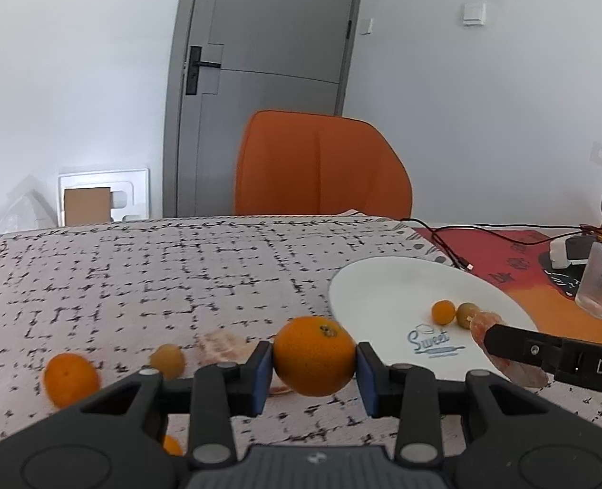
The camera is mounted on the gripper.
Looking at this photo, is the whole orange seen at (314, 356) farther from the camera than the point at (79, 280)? no
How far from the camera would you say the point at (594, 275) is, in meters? 0.394 m
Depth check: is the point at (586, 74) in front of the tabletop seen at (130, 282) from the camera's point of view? no
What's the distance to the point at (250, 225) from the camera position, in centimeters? 51.2 cm
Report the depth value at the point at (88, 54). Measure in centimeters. 122.0 cm
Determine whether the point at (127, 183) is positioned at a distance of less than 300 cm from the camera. yes
